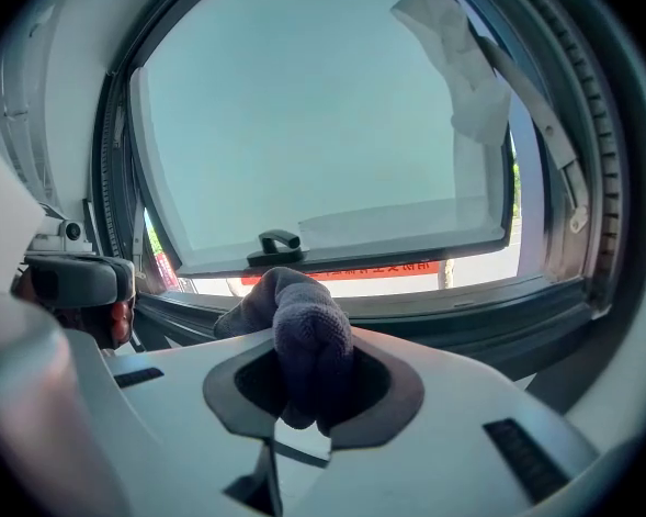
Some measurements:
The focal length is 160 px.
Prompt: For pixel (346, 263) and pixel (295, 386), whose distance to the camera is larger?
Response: pixel (346, 263)

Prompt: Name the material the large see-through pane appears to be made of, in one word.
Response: Glass

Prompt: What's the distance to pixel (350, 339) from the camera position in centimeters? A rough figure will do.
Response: approx. 8 cm

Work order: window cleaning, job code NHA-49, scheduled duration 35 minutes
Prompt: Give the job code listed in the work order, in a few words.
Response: NHA-49

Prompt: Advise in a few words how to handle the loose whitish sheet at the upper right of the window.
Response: Peel it away gently

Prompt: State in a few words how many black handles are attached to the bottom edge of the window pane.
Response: One handle

